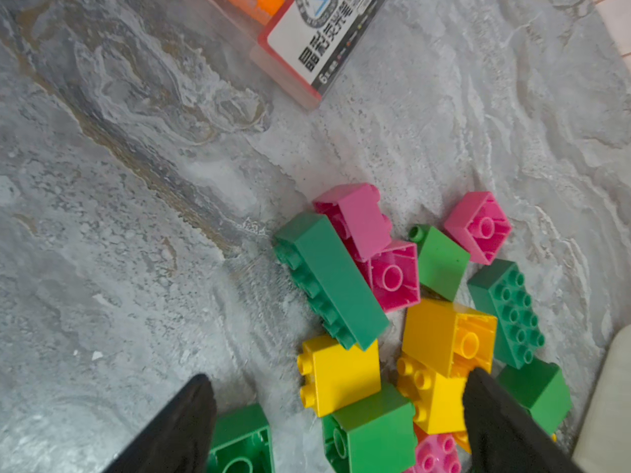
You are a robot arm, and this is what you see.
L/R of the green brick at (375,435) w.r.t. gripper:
right
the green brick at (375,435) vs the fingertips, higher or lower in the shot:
lower
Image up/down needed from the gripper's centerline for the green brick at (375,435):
down
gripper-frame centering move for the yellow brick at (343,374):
right by 0.2 in, down by 2.7 in
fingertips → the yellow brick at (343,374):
3.6 in
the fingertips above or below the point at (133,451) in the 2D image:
above
